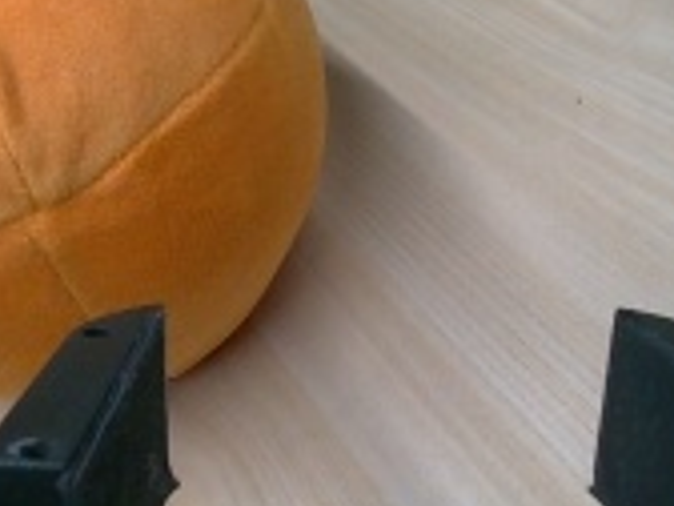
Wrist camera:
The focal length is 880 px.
The camera's distance to the spot at (367, 483) is greater than its distance to the toy seen at (42, 106) by 3.4 centimetres.
Measured from the camera, the closer of the spot at (671, 234) and the spot at (6, 74) is the spot at (6, 74).
Depth comparison of the spot at (647, 255) and the spot at (90, 134): the farther is the spot at (647, 255).
The actual distance between the toy seen at (42, 106) and the spot at (6, 74) is close to 0.7 centimetres.
Along the camera's viewing axis, the spot at (246, 483) is 18.4 centimetres out.
